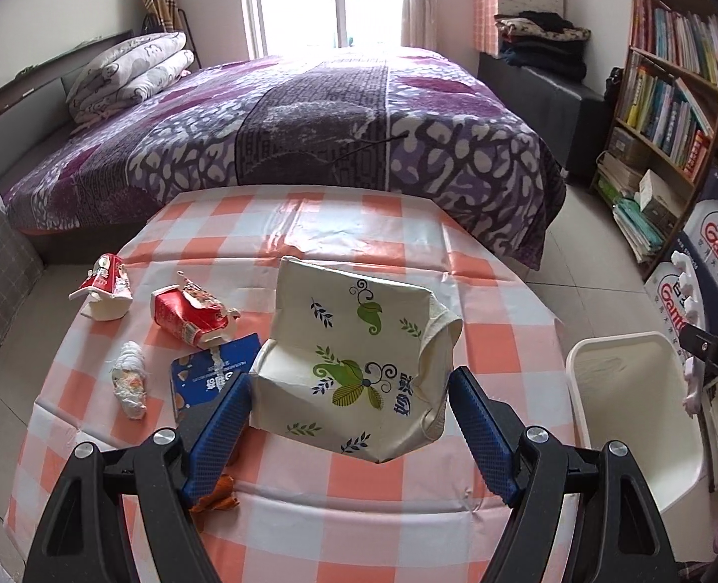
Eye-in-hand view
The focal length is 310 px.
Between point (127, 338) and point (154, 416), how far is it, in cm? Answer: ~11.3 centimeters
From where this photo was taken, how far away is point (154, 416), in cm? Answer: ~23.2 centimeters
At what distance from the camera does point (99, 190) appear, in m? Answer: ~0.519 meters
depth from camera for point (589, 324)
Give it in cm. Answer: ~59.2 centimeters
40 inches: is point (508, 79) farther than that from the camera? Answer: yes
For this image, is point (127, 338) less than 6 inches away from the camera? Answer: no
